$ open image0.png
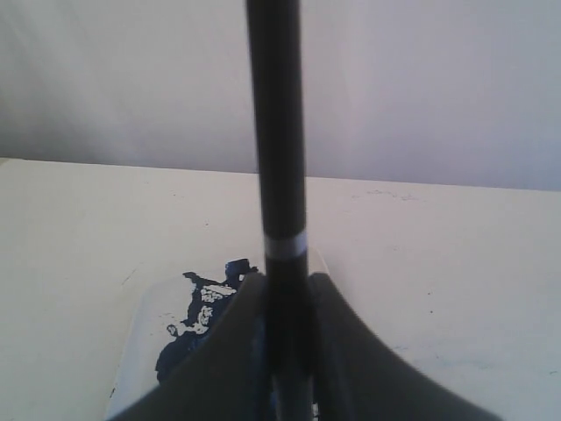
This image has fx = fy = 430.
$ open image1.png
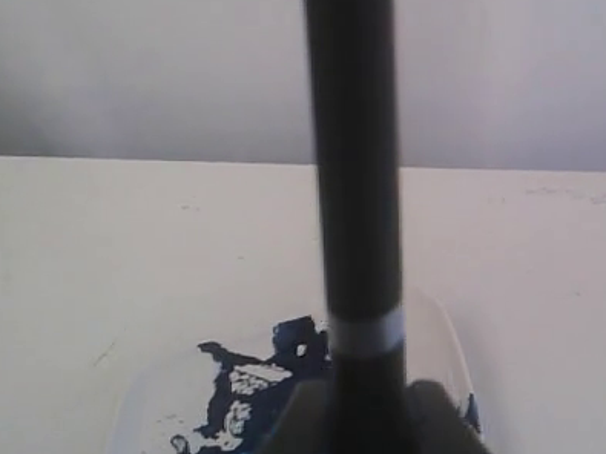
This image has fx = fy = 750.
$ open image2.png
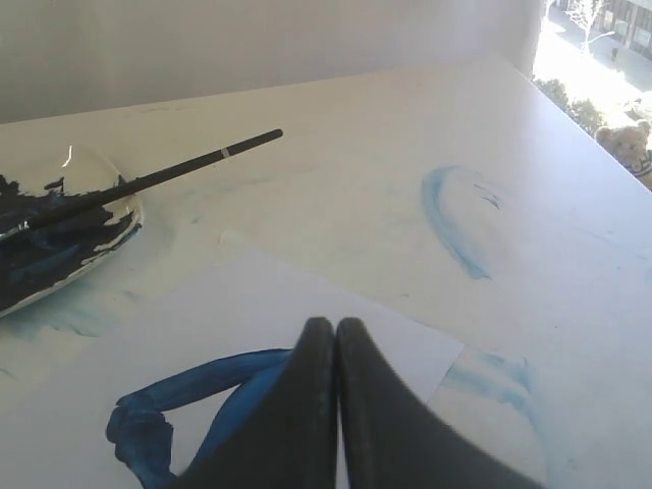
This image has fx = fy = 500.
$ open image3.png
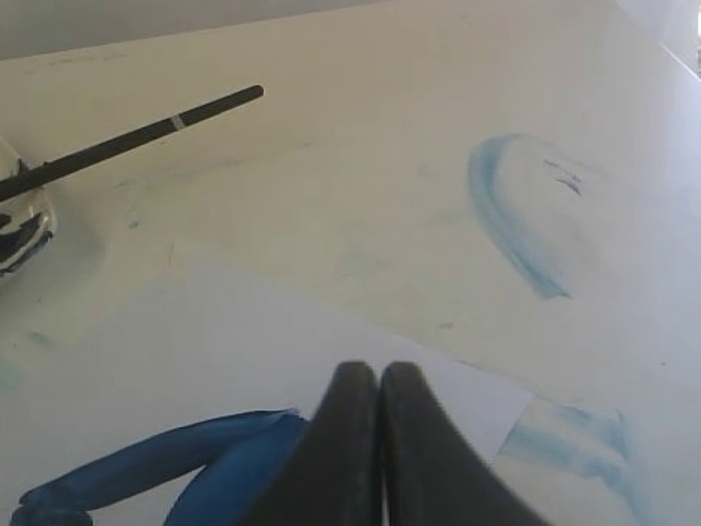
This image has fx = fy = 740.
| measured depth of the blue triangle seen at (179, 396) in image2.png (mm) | 306 |
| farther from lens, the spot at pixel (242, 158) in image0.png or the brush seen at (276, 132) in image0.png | spot at pixel (242, 158) in image0.png |
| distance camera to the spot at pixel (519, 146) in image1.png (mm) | 681 |
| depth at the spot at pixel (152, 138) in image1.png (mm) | 958 |
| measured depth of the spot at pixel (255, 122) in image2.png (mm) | 621 |
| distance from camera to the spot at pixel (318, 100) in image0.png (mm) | 675 |
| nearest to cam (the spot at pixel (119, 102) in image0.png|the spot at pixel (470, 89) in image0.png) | spot at pixel (470, 89) in image0.png |
